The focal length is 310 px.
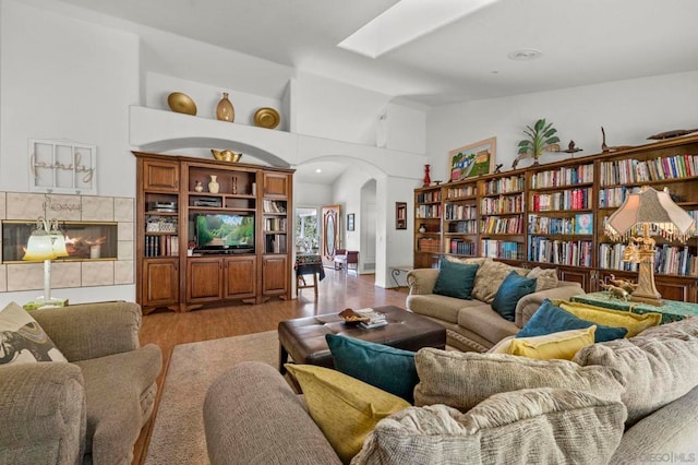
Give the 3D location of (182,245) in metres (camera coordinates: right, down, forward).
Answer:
(-2.36, 0.18, 4.45)

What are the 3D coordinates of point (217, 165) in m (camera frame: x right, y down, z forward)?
(-1.97, -1.00, 4.69)

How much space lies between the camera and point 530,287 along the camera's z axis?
8.96 feet

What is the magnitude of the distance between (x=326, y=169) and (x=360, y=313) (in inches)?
286

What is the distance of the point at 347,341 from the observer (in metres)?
1.04

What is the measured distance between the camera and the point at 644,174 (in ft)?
11.5

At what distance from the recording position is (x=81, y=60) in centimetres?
386

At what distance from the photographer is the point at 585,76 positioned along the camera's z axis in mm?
3971

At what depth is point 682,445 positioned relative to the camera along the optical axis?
0.80m

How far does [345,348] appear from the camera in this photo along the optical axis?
1.01m

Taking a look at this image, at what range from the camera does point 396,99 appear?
6.02 metres

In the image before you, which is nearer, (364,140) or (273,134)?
(273,134)

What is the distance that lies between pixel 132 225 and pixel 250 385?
4061mm

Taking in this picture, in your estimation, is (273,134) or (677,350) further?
(273,134)

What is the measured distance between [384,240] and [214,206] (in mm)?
3309

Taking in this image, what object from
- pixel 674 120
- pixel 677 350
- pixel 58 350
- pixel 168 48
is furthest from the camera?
pixel 168 48

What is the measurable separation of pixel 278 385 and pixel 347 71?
4.86 meters

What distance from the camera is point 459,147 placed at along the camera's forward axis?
5.94 meters

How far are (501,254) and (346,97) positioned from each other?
3906mm

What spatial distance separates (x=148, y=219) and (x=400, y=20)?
169 inches

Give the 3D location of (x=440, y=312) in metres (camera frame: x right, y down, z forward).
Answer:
(0.93, 0.82, 3.19)

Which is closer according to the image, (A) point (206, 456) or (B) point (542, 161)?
(A) point (206, 456)

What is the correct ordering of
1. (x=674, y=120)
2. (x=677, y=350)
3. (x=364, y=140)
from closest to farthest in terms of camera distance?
1. (x=677, y=350)
2. (x=674, y=120)
3. (x=364, y=140)
